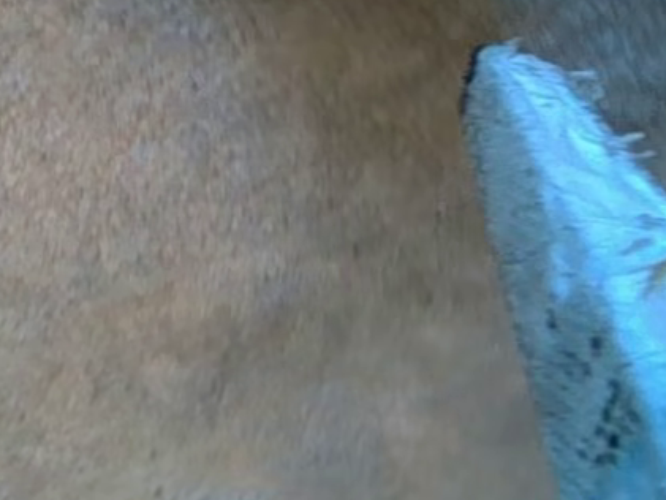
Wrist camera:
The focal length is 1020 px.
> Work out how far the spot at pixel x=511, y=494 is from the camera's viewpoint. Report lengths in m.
0.287 m
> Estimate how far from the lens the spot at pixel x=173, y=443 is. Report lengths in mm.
281 mm
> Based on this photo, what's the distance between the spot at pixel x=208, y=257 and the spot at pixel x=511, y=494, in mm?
105 mm
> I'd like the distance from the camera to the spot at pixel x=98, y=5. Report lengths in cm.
20.9 cm
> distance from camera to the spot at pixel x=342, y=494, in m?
0.290 m
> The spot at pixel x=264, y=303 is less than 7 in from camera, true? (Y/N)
N
